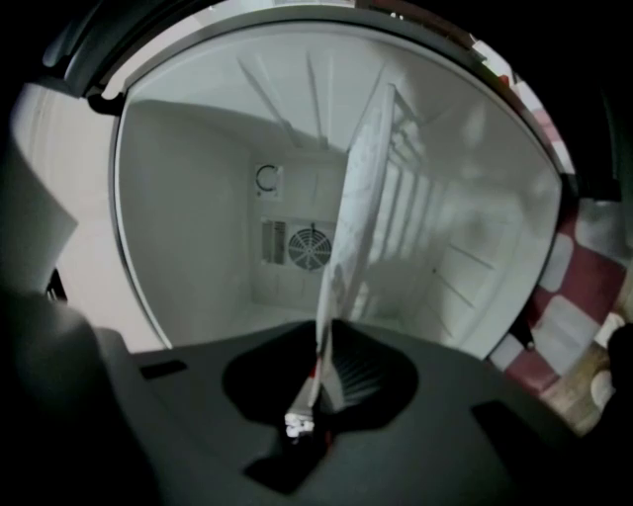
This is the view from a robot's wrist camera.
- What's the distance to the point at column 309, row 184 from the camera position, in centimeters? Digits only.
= 24.3
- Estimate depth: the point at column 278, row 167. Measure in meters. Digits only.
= 0.234
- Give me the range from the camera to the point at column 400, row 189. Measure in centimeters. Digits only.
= 23.6
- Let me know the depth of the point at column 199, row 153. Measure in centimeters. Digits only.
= 12.6
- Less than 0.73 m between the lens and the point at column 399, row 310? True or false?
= True
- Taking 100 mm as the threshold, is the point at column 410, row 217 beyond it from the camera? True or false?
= True
